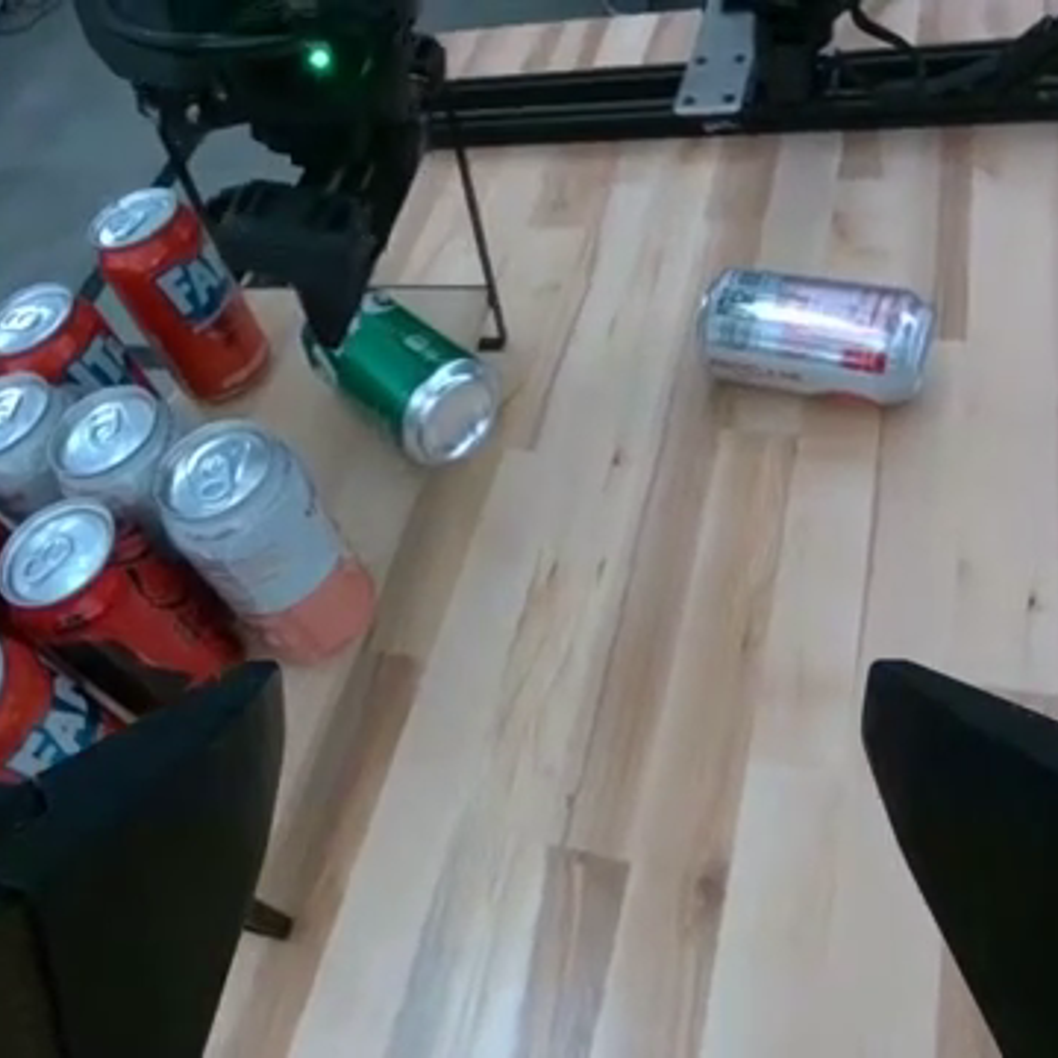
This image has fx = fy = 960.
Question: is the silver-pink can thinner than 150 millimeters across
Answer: Yes.

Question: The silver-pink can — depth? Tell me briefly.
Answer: 524 millimeters or so.

